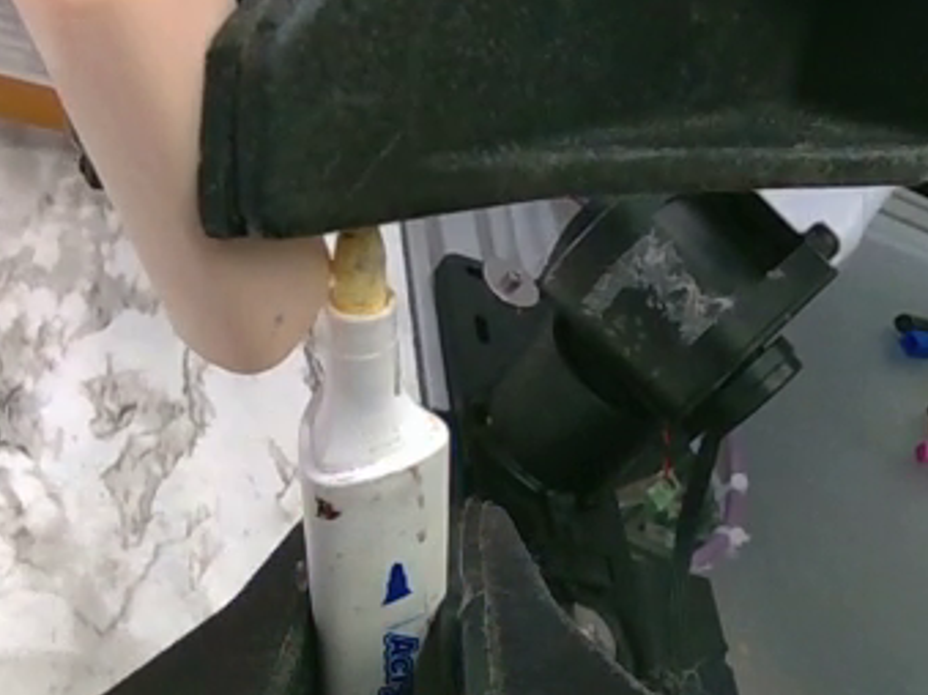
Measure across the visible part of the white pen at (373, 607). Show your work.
Actual size ≈ 1.1 cm
Opposite edges: (313, 607), (439, 607)
Size in pixels = 439 - 313 = 126 px
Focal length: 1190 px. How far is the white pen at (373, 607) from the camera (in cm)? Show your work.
Distance = focal length * actual size / size in pixels = 1190 * 1.1 / 126 = 10.4 cm
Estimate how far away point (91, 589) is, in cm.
35.6
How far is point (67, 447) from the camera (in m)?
0.381
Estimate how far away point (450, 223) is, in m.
0.565
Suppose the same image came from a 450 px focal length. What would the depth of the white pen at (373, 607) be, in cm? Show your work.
Distance = focal length * actual size / size in pixels = 450 * 1.1 / 126 = 3.9 cm
